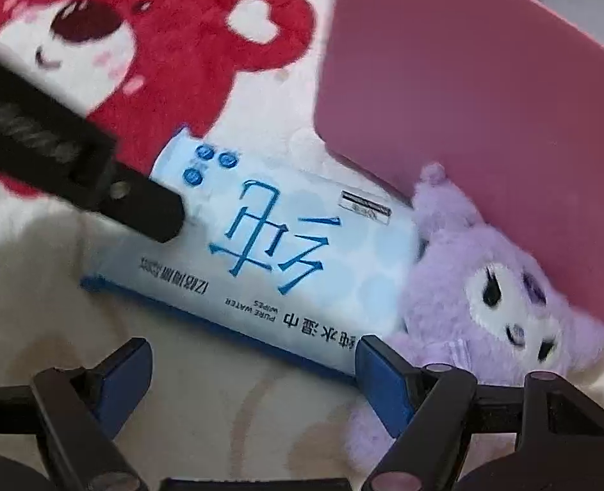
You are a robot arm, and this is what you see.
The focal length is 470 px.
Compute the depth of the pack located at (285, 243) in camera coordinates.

Around 0.175 meters.

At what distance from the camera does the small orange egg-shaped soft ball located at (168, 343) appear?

I can't find the small orange egg-shaped soft ball in this picture.

